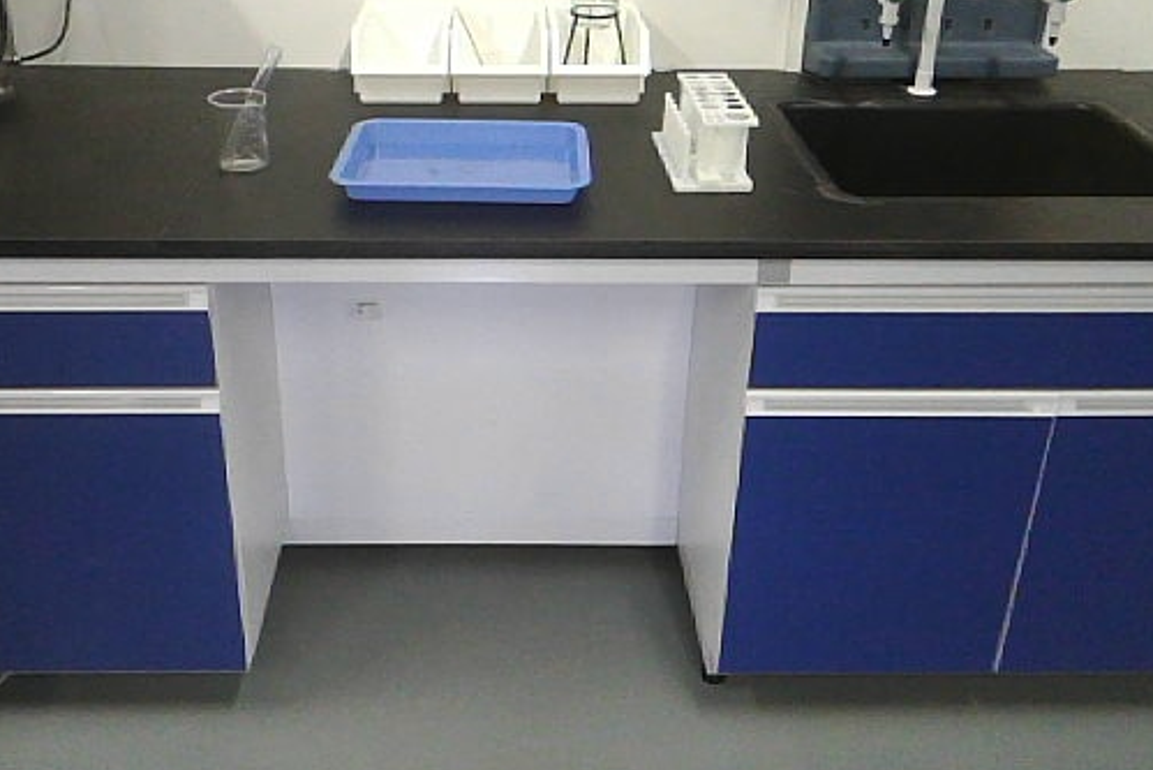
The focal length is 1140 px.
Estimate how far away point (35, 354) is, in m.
1.429
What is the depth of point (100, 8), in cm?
198.2
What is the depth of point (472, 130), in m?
1.623
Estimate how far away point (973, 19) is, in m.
1.932
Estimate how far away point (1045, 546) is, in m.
1.526
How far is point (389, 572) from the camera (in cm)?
197.3
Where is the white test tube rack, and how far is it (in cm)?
(703, 142), 146.1 cm
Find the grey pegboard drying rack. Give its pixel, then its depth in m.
(867, 15), 1.888 m
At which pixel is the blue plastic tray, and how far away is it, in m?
(479, 153), 1.600 m
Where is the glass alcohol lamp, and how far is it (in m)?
(594, 5), 1.888 m
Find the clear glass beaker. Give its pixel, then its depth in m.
(241, 109), 1.490 m
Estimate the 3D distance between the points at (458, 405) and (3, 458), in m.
0.686
